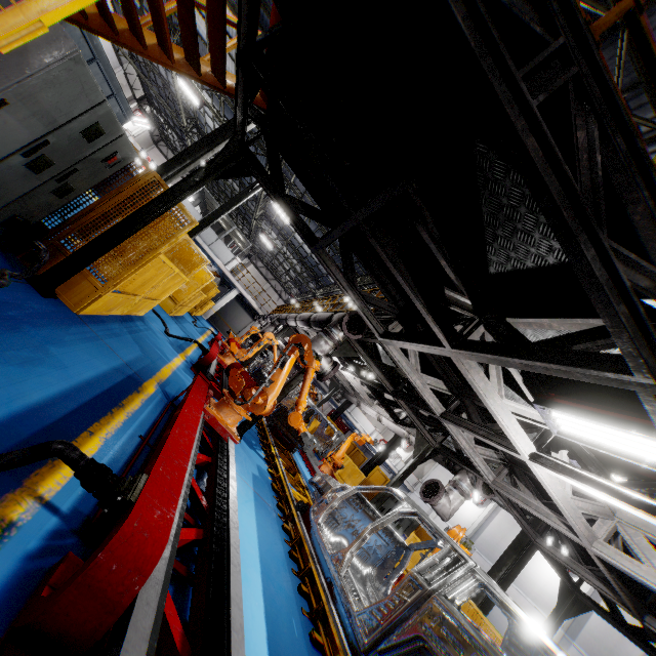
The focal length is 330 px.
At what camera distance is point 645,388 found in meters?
2.23

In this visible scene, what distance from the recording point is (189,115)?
23.9 meters

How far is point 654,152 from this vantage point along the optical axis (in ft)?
19.4

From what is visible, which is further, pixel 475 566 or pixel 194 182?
pixel 194 182

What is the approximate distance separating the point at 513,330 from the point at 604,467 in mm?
2071

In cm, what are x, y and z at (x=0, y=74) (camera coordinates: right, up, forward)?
(-278, 216, 279)

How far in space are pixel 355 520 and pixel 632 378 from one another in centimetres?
472

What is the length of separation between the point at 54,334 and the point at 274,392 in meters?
2.94

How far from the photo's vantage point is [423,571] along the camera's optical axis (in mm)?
3346

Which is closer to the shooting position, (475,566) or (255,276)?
(475,566)

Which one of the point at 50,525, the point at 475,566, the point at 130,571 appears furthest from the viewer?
the point at 475,566

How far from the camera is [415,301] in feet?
12.9

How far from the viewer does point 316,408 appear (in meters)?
9.84

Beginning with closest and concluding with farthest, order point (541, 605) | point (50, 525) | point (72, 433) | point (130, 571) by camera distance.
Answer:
point (130, 571) → point (50, 525) → point (72, 433) → point (541, 605)

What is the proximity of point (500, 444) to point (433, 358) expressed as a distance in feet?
6.20

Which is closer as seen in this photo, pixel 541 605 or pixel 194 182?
pixel 194 182

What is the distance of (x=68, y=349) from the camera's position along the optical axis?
3.85 m

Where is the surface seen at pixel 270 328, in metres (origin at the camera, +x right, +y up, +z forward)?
(-2.75, -0.02, 15.56)

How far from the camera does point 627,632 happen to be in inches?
270

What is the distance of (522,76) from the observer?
1.75m

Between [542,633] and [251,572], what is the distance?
8.95 feet

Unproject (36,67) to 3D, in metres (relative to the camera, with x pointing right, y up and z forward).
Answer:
(-2.54, 2.27, 2.86)

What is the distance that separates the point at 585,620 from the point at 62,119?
3013 centimetres
